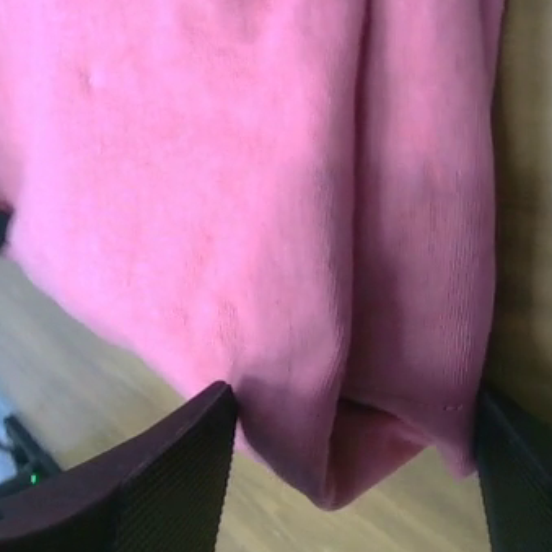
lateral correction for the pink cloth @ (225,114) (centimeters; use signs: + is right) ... -3
